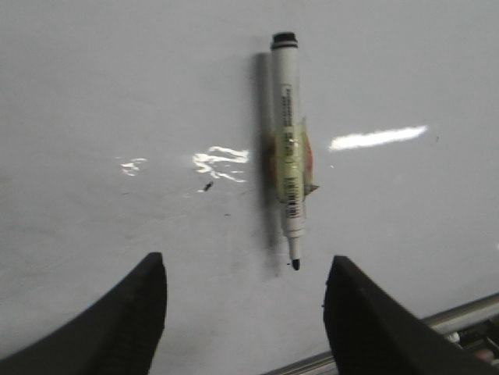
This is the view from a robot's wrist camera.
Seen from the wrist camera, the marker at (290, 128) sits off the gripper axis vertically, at two centimetres up.
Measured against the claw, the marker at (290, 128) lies right.
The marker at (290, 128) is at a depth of twenty-two centimetres.
